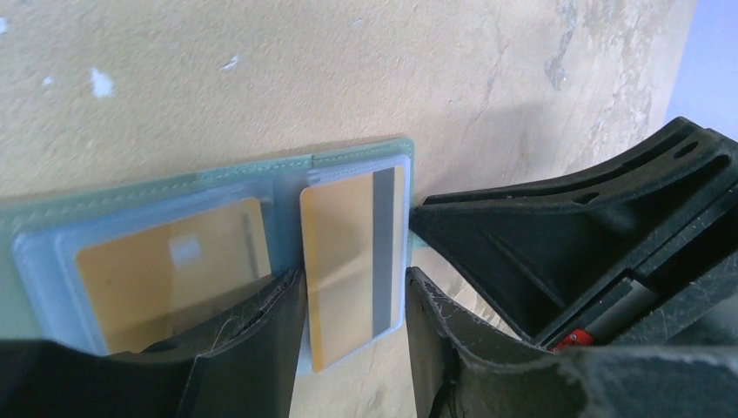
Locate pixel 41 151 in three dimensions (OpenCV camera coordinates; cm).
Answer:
(-8.6, -1.6, 9.5)

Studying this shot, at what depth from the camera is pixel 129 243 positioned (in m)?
0.111

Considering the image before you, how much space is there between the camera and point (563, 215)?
0.486ft

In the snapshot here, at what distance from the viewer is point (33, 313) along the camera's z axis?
0.332ft

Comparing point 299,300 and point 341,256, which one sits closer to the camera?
point 299,300

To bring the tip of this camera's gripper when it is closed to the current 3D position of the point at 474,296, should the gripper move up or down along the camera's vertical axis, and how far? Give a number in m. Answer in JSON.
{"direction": "down", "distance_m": 0.037}

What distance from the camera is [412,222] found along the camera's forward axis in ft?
0.615

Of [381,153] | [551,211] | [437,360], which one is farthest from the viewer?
[381,153]

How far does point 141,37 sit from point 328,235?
0.089m

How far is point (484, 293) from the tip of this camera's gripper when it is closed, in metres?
0.065

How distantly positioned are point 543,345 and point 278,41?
15.8 centimetres

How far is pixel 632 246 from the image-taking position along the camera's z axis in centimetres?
13.0

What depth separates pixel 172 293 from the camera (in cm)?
12.3

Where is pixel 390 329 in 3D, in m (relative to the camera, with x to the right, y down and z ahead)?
(0.008, 0.062, 0.199)

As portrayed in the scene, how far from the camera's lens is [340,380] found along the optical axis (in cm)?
19.9

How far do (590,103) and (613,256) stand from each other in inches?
9.26

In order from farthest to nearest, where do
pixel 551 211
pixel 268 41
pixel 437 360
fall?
pixel 551 211, pixel 268 41, pixel 437 360

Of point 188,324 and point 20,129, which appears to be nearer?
point 20,129

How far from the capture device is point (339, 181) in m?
0.150

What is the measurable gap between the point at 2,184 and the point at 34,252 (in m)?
0.018

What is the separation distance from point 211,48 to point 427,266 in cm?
16.0

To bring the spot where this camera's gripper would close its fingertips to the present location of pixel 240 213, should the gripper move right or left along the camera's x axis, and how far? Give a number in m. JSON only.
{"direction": "left", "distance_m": 0.040}

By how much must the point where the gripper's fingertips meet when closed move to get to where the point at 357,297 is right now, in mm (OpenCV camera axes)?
(0, 14, 26)

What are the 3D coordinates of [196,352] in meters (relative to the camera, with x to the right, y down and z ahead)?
(-0.032, 0.025, 0.066)

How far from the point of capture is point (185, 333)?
0.082m

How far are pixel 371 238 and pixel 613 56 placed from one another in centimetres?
30.4

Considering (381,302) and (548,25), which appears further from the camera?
(548,25)
